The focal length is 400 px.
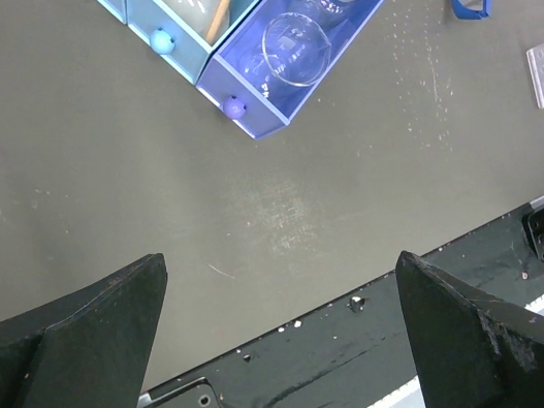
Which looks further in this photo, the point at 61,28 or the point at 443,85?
the point at 443,85

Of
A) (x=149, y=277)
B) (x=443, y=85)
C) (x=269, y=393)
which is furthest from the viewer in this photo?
(x=443, y=85)

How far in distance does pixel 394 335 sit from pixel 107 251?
0.968ft

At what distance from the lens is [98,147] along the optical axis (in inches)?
13.16

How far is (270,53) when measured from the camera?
0.341 m

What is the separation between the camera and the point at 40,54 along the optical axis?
32.2 centimetres

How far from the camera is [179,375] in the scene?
0.348 meters

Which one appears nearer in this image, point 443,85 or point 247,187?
point 247,187

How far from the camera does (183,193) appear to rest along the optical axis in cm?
35.6

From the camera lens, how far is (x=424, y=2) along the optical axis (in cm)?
45.2

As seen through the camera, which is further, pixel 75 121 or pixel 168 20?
pixel 75 121

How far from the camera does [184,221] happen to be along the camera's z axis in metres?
0.355

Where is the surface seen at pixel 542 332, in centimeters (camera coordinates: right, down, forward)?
(5.1, 2.4, 7.5)

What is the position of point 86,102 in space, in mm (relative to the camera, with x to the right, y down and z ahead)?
(-152, -83, 332)

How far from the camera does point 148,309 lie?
130mm

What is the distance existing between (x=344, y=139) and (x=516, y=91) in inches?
10.11

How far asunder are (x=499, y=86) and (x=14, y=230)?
20.97 inches

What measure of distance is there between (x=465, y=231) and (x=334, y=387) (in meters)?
0.230

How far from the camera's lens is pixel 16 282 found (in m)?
0.310

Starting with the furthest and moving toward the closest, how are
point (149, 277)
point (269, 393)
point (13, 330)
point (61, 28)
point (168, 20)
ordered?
point (269, 393) > point (61, 28) > point (168, 20) > point (149, 277) > point (13, 330)

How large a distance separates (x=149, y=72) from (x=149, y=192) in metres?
0.104

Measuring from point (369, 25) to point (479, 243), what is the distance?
27.6 centimetres

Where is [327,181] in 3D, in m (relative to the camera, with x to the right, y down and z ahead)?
(0.056, -0.023, 0.404)
